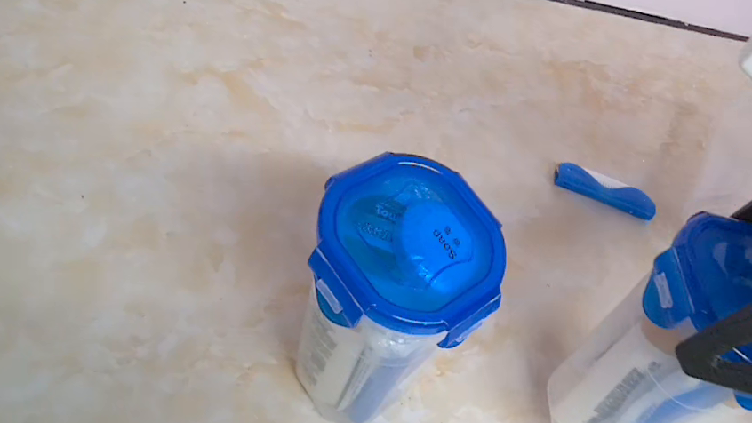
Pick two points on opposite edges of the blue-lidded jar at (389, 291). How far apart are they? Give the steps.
True size: about 7.7 cm
Edges: (314, 279), (496, 308)
Apparent size = sqrt((496 - 314)^2 + (308 - 279)^2) = 184 px
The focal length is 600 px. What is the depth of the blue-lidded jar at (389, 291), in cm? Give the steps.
Depth = focal length * true size / apparent size = 600 * 7.7 / 184 = 25.1 cm
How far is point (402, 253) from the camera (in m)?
0.250
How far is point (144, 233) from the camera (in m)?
0.373
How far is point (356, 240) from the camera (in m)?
0.249
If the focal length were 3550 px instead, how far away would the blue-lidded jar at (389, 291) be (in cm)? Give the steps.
Depth = focal length * true size / apparent size = 3550 * 7.7 / 184 = 148.6 cm
